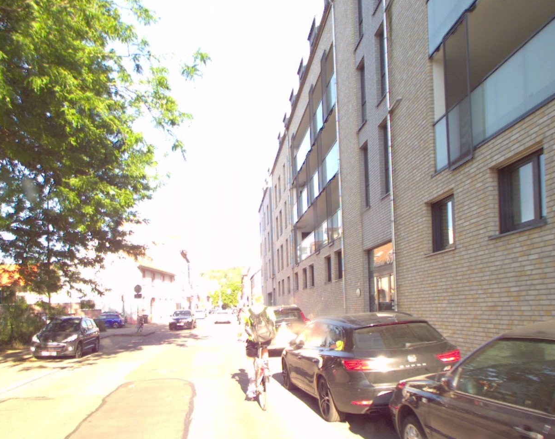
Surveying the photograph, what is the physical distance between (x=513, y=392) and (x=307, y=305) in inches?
944

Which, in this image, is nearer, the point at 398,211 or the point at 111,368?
the point at 111,368

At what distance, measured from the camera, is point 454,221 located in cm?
1022

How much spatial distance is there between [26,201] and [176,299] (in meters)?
58.2

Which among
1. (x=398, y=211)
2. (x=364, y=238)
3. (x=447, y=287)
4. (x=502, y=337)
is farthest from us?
(x=364, y=238)

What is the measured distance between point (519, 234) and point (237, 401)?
17.7 feet

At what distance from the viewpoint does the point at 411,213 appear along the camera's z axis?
40.9 feet

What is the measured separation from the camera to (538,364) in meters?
2.87

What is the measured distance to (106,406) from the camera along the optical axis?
6446 millimetres

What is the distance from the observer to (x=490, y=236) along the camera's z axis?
886 cm

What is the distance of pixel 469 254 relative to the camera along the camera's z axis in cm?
965

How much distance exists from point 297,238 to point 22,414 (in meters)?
26.4

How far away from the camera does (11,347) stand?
16.8 m

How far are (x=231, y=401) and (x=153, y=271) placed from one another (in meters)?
50.1

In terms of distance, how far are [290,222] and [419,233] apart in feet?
68.1

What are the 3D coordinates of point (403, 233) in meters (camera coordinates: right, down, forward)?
(3.29, 0.48, 12.92)

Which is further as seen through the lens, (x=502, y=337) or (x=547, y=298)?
(x=547, y=298)

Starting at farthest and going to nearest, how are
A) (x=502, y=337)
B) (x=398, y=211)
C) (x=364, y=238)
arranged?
(x=364, y=238), (x=398, y=211), (x=502, y=337)

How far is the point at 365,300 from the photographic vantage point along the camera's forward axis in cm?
1632

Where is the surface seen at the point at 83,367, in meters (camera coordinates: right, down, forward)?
(-5.70, 4.22, 11.84)

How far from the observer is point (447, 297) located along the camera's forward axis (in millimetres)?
10403

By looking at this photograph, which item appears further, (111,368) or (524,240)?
(111,368)

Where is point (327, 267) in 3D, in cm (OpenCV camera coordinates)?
(231, 239, 2239)
